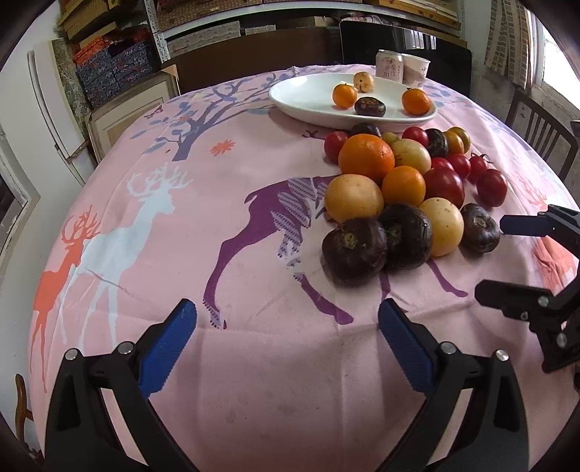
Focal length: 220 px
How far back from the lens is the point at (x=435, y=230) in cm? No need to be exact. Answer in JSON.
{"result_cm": 12}
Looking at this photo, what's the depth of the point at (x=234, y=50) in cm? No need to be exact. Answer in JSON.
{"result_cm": 81}
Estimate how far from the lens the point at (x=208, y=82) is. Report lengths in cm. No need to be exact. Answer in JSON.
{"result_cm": 90}
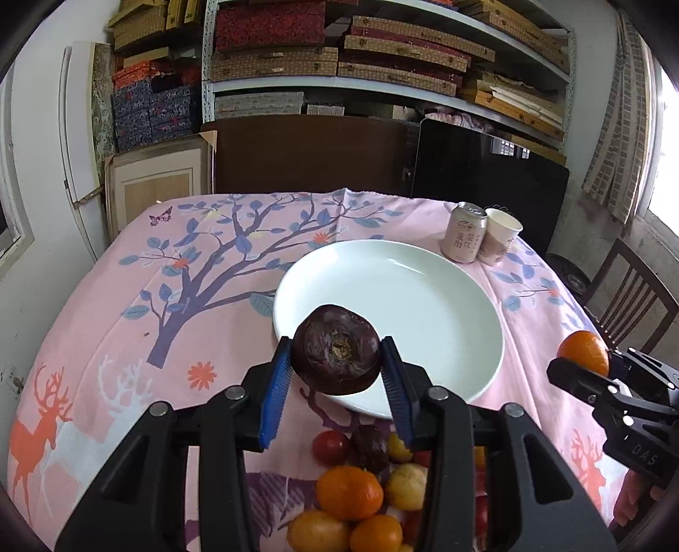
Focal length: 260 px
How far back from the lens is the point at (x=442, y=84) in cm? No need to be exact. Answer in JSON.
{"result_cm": 84}
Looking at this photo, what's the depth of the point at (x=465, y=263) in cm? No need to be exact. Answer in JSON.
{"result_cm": 41}
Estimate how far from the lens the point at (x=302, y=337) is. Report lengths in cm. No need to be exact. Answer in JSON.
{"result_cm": 11}
